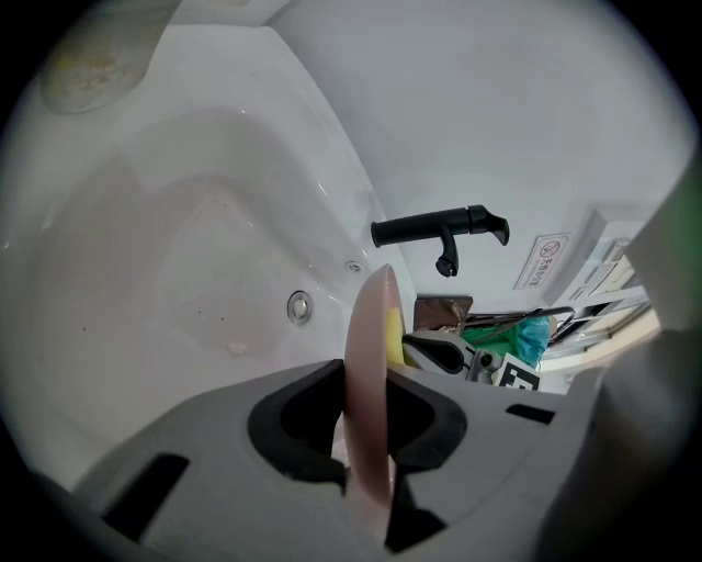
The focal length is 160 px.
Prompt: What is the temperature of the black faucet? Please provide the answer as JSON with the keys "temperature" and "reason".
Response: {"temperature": null, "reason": "The temperature of the faucet cannot be determined from a photograph."}

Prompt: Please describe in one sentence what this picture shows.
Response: The picture shows a wide-angle view of a gripper holding a thin pink object at a white basin, with a black fixture on the basin's edge and a second gripper visible nearby.

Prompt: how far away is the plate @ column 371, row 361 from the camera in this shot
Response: roughly 0.090 m

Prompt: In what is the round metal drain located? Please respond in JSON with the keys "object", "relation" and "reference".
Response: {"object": "round metal drain", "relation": "in", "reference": "white basin"}

